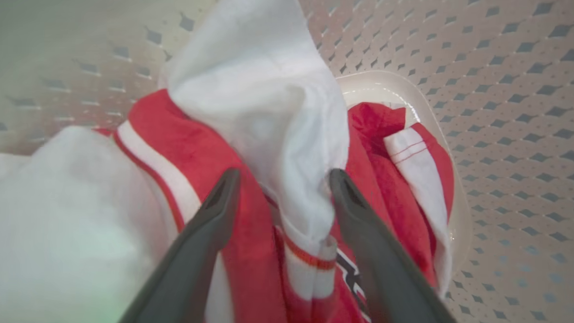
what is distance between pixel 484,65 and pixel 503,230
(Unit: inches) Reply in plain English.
The estimated distance from pixel 503,230 to pixel 484,65 is 4.5 in.
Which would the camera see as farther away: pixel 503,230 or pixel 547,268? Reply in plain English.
Of pixel 503,230 and pixel 547,268, the one sitting further away is pixel 503,230.
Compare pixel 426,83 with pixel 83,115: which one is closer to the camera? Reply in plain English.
Weighing pixel 426,83 against pixel 83,115 for camera distance, the nearer is pixel 83,115.
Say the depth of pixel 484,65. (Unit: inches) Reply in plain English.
In camera coordinates, pixel 484,65 has a depth of 5.2 in.
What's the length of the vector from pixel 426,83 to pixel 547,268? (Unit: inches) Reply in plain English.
The Euclidean distance from pixel 426,83 to pixel 547,268 measures 5.5 in.
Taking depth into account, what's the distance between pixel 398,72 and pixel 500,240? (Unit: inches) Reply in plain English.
As the crow flies, pixel 398,72 to pixel 500,240 is 5.6 in.
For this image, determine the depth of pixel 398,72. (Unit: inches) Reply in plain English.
The range from the camera to pixel 398,72 is 6.8 in.
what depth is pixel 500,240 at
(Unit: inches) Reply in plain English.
Measured from the camera, pixel 500,240 is 6.4 in away.
